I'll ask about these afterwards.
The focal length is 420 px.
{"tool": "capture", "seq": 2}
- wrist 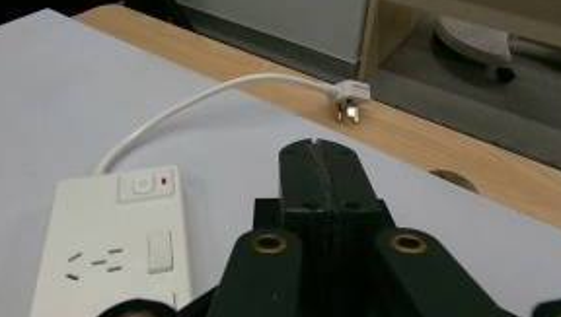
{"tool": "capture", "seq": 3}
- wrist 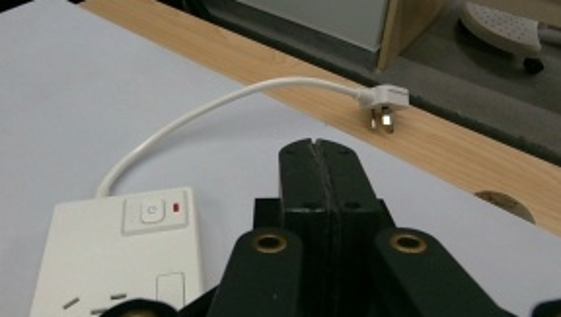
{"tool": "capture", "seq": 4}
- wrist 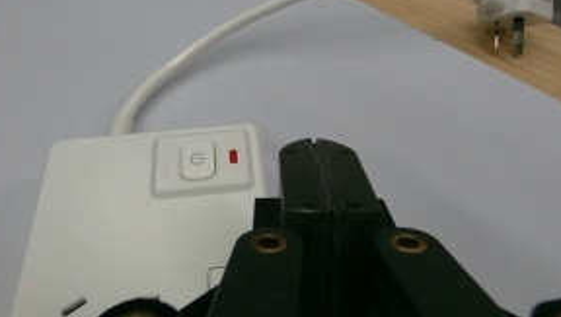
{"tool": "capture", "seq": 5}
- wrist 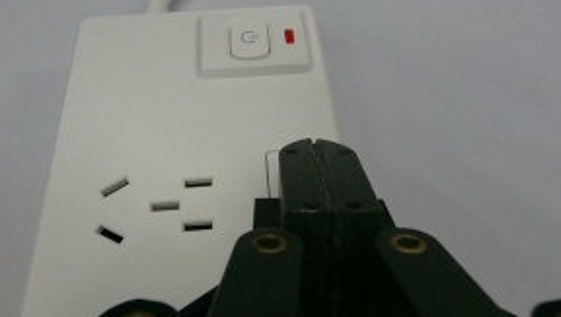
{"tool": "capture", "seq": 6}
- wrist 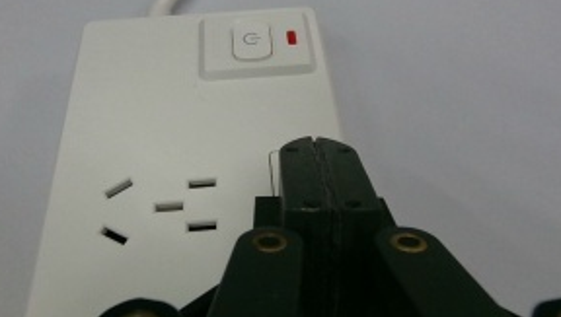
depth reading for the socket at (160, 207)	12cm.
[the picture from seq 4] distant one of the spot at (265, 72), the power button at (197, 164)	The spot at (265, 72).
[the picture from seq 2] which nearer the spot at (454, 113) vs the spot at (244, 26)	The spot at (454, 113).
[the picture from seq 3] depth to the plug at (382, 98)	36cm.
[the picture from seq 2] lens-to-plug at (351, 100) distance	42cm.
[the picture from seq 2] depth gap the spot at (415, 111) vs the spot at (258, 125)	107cm.
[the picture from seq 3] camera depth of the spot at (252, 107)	37cm.
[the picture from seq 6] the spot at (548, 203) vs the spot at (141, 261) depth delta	3cm.
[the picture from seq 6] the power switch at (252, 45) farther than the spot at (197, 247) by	3cm.
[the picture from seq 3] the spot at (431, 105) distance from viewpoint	139cm.
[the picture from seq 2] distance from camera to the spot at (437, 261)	7cm.
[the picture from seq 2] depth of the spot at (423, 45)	181cm.
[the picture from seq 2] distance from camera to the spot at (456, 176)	38cm.
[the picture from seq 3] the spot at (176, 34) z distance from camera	49cm.
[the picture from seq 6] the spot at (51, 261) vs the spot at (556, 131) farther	The spot at (556, 131).
